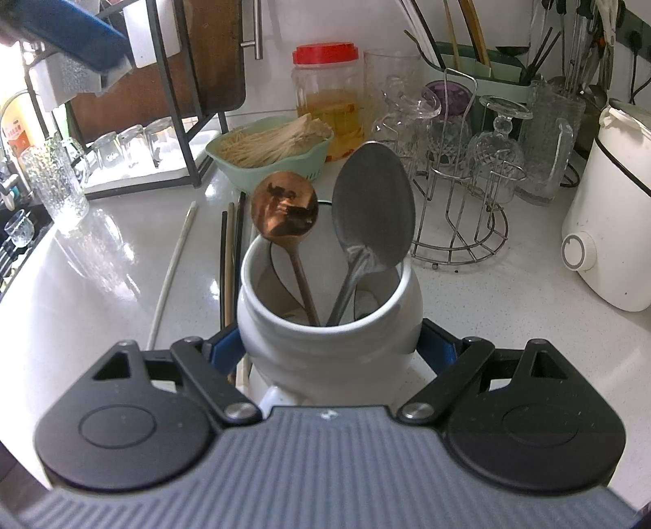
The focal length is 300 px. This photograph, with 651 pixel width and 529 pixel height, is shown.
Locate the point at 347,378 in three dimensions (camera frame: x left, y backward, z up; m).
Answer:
(-0.006, -0.095, -0.043)

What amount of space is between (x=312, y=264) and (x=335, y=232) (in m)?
0.02

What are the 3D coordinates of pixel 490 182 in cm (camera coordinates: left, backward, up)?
(-17.8, -29.5, 7.5)

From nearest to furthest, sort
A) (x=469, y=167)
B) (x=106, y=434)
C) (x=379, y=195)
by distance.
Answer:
(x=106, y=434) → (x=379, y=195) → (x=469, y=167)

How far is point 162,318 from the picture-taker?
246 mm

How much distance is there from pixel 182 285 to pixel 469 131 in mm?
346

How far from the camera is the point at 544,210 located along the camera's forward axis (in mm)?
331

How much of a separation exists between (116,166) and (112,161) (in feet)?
0.05

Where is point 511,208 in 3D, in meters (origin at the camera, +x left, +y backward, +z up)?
(-0.233, -0.334, 0.054)

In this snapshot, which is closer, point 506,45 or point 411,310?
point 411,310

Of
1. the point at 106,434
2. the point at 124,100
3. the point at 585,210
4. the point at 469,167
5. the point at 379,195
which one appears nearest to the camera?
the point at 106,434

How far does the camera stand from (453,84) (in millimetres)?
256

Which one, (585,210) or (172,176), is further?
(172,176)

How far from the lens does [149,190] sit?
41.1 centimetres

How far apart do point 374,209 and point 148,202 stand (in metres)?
0.41

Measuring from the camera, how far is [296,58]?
0.35 metres

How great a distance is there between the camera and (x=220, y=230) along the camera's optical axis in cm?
33.0

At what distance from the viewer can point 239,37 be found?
0.34 metres

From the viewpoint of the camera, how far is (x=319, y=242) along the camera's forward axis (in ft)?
0.40

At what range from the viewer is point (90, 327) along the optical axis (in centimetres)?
23.6

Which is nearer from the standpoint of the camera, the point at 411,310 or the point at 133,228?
the point at 411,310

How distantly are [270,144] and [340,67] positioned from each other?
148 millimetres

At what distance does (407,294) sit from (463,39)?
464 mm
